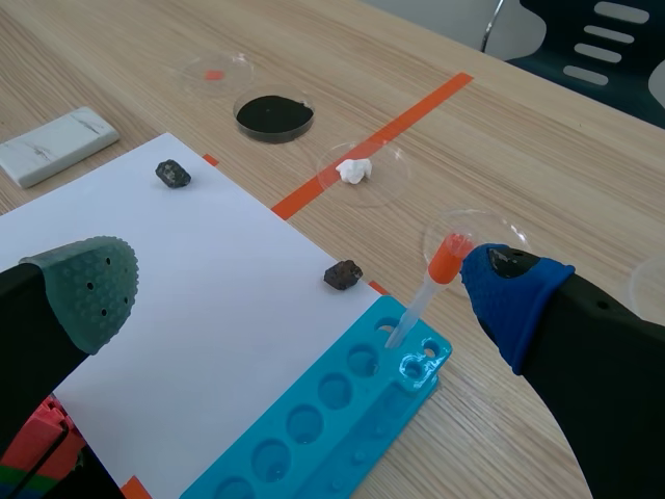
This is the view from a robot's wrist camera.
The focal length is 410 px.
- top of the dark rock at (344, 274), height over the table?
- 2.0 cm.
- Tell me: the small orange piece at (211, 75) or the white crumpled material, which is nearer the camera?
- The white crumpled material.
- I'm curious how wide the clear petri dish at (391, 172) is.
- 9.2 cm.
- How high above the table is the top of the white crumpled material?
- 1.6 cm.
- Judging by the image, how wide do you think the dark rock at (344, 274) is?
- 2.6 cm.
